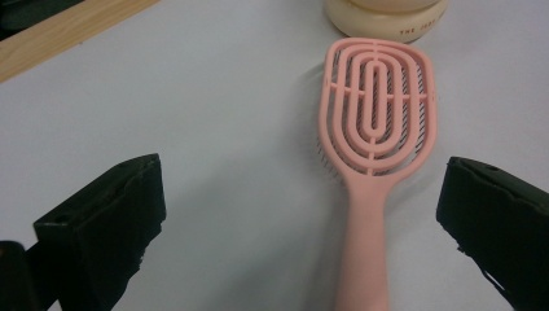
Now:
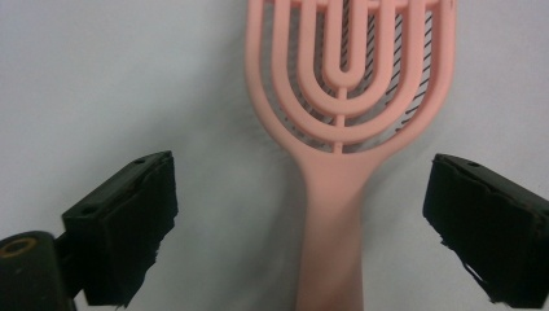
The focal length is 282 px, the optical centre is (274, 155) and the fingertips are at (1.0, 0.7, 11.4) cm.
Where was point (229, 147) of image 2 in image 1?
[294, 176]
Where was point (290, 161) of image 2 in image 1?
[337, 184]
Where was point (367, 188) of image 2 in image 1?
[388, 204]
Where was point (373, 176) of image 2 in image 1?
[392, 194]
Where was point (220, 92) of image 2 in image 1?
[291, 142]
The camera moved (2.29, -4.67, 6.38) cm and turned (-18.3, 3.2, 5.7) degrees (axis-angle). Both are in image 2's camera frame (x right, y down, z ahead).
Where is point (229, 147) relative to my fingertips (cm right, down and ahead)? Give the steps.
Match in image 1: (294, 176)
Lens distortion: small
With the camera's turn undone = (294, 176) rotated by (18.3, -3.2, -5.7) degrees = (276, 83)
Shift in y = 83 - 147 = -64 px
Pixels from centre = 83 - 155 = -72 px
Depth = (focal length * move down - pixels from centre * move ahead) / shift = (282 * (-4.67) - (-72) * 6.38) / (-64) = (-1316.94 - (-459.36)) / (-64) = -857.58 / (-64) = 13.4 cm
Right of the camera = (x - centre x) * depth / focal length = (229 - 274) * 13.4 / 282 = -2.1 cm
Down from the camera = (y - centre y) * depth / focal length = (147 - 155) * 13.4 / 282 = -0.4 cm
Offset = (right, down, depth) - fingertips = (-2.1, -0.4, 13.4) - (1.0, 0.7, 11.4) = (-3.1, -1.1, 2.0) cm
Between the fingers? no
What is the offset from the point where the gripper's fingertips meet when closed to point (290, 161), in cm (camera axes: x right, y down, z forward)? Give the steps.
Match in image 1: (337, 184)
Lens distortion: small
With the camera's turn undone = (337, 184) rotated by (18.3, -3.2, -5.7) degrees = (320, 87)
Shift in y = 87 - 161 = -74 px
Pixels from centre = 87 - 155 = -68 px
Depth = (focal length * move down - pixels from centre * move ahead) / shift = (282 * (-4.67) - (-68) * 6.38) / (-74) = (-1316.94 - (-433.84)) / (-74) = -883.1 / (-74) = 11.9 cm
Right of the camera = (x - centre x) * depth / focal length = (290 - 274) * 11.9 / 282 = 0.7 cm
Down from the camera = (y - centre y) * depth / focal length = (161 - 155) * 11.9 / 282 = 0.3 cm
Offset = (right, down, depth) - fingertips = (0.7, 0.3, 11.9) - (1.0, 0.7, 11.4) = (-0.3, -0.4, 0.5) cm
Between the fingers? maybe
